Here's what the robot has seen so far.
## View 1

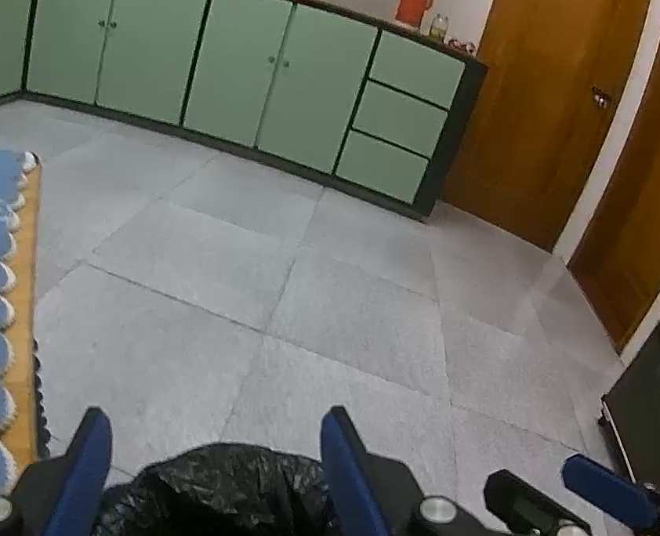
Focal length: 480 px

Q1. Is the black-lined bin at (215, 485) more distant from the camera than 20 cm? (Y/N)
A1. Y

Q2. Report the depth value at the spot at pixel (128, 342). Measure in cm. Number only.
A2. 93.2

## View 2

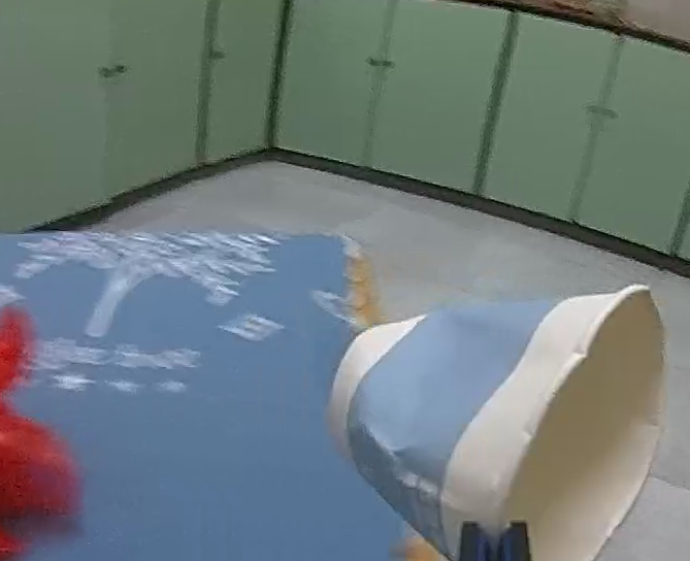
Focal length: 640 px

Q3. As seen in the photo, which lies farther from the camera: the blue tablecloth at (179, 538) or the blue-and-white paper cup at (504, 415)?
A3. blue tablecloth

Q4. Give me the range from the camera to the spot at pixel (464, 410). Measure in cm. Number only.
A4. 12.5

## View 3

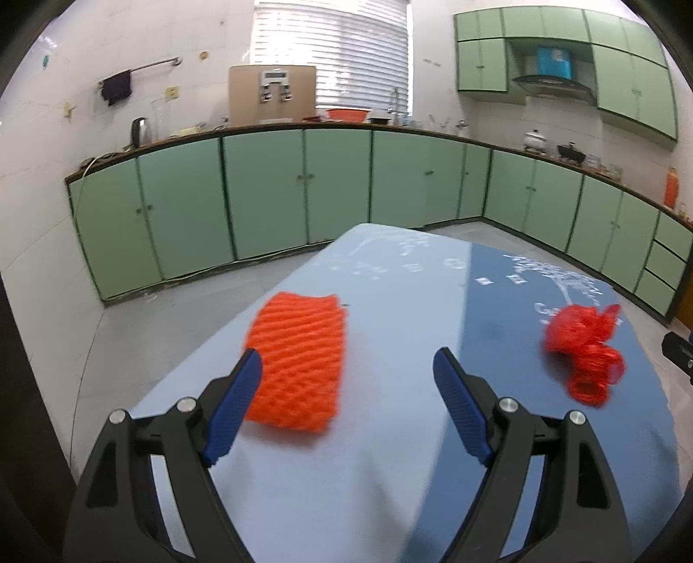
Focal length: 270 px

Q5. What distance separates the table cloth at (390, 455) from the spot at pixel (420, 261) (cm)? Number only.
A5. 29.8

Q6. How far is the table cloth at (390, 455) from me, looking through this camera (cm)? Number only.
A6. 15.0

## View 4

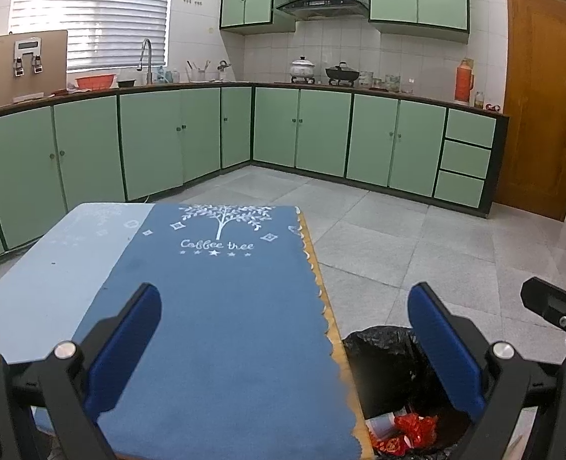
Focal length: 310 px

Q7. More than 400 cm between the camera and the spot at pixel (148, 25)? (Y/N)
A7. N

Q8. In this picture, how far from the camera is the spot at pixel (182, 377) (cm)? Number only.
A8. 29.2

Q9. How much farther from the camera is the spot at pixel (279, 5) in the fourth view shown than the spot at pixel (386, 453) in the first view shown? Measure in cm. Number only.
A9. 139.9

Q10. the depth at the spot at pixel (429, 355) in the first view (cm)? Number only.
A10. 130.7

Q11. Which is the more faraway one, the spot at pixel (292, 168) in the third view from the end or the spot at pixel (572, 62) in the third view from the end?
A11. spot at pixel (292, 168) in the third view from the end

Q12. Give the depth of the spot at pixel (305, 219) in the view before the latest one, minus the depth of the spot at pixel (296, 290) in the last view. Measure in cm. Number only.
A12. 106.4

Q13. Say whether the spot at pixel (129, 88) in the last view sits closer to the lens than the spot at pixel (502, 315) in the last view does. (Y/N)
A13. N

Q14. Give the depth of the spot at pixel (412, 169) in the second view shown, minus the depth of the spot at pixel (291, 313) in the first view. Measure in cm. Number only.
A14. 117.3

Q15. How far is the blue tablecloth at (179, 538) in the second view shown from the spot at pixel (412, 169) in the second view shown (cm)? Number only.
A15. 226.9

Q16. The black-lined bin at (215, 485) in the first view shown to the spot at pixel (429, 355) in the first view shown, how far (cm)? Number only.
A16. 99.8

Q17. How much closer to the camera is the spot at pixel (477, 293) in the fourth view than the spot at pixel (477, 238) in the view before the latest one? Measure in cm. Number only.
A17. 75.4

